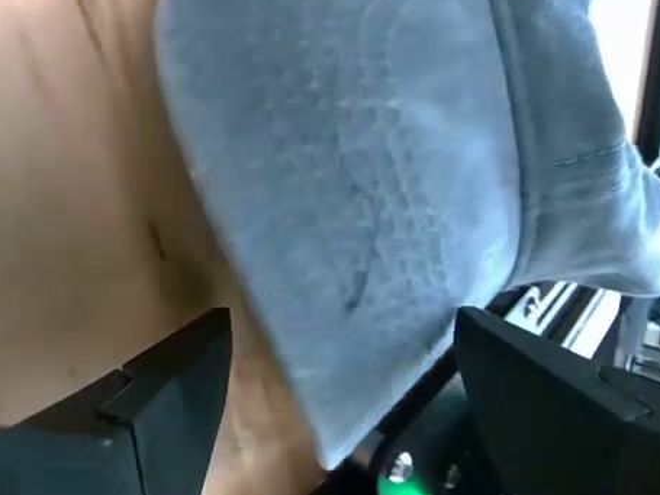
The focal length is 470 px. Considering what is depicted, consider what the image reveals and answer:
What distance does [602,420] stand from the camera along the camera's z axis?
6.3 cm

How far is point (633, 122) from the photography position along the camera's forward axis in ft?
1.325

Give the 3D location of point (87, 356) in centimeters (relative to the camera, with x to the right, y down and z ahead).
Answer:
(-5.3, 2.4, 9.9)

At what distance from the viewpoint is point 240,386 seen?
0.135m

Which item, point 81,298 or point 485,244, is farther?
point 485,244

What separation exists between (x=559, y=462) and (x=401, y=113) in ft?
0.279

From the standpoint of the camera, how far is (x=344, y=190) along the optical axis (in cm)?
11.4

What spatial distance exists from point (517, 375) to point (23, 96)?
3.91 inches

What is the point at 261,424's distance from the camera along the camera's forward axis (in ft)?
0.478

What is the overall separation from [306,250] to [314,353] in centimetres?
2.5

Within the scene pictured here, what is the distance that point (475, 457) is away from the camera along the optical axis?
6.70 inches

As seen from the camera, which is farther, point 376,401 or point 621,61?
point 621,61

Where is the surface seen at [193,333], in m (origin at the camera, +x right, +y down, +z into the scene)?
(-0.026, 0.016, 0.087)

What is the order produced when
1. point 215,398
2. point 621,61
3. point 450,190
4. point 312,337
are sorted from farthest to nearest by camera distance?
point 621,61 > point 450,190 > point 312,337 > point 215,398

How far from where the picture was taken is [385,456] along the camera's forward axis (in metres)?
0.152

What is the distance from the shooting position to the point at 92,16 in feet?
0.280

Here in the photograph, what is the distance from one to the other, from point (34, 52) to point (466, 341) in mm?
100
